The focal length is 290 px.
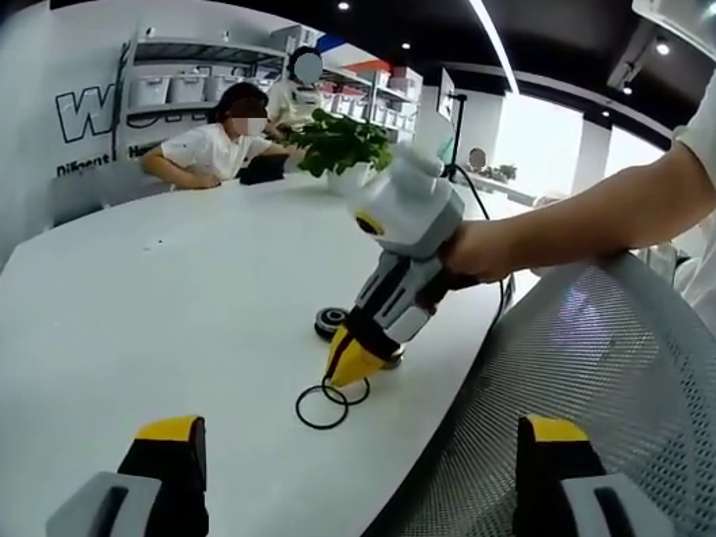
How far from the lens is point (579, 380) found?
15.3 centimetres

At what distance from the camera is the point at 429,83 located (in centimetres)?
498.6

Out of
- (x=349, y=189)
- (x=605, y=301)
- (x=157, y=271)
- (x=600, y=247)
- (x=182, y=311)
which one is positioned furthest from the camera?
(x=349, y=189)

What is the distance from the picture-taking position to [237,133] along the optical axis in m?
1.006

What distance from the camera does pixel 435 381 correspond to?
0.259 m

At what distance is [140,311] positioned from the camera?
29.6 centimetres

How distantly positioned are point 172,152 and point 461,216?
1083 millimetres

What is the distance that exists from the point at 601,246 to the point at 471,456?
0.760 ft

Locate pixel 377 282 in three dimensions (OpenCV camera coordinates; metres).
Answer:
(0.018, 0.013, 0.258)

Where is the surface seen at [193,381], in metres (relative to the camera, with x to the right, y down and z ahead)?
(-0.155, 0.101, 0.220)

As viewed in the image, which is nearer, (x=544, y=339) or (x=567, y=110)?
(x=544, y=339)

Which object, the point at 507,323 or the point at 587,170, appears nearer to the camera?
the point at 507,323

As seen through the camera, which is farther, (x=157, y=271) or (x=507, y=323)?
(x=157, y=271)

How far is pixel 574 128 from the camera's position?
12.420 feet

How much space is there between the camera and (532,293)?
33.2 centimetres

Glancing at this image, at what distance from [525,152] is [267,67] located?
461.3cm

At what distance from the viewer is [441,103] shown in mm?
1804

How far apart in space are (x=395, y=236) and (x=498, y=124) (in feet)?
19.411

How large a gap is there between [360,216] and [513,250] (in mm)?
134

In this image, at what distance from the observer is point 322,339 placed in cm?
30.0

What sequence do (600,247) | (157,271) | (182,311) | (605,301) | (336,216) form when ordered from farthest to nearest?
(336,216) → (157,271) → (182,311) → (600,247) → (605,301)

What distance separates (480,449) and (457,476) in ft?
0.095

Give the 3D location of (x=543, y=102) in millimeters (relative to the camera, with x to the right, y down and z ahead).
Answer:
(3444, -3282, 3970)
